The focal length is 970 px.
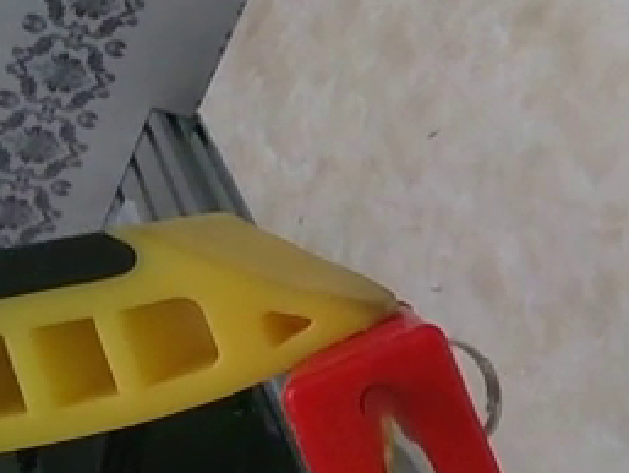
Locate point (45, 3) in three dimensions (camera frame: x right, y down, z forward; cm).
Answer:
(-17.8, -15.7, 68.8)

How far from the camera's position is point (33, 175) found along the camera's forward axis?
755mm

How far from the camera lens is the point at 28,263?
0.421 ft

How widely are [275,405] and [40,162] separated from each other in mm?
335

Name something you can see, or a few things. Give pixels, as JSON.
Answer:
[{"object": "small metal ring", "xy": [488, 376]}]

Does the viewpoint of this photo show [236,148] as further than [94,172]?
No

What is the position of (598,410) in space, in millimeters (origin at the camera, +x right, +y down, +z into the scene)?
(96, 59, 316)

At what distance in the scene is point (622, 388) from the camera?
1.012 feet

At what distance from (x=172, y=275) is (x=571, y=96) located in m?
0.260

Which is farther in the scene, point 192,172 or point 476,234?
point 192,172

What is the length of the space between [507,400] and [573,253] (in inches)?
2.42

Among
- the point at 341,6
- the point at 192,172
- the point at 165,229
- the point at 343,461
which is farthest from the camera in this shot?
the point at 192,172

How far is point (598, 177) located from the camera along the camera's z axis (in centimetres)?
33.5

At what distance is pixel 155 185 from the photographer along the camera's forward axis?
0.723 meters

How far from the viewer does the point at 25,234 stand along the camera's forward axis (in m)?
0.780

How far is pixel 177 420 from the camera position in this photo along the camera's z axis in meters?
0.483

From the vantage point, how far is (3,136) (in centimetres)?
73.2
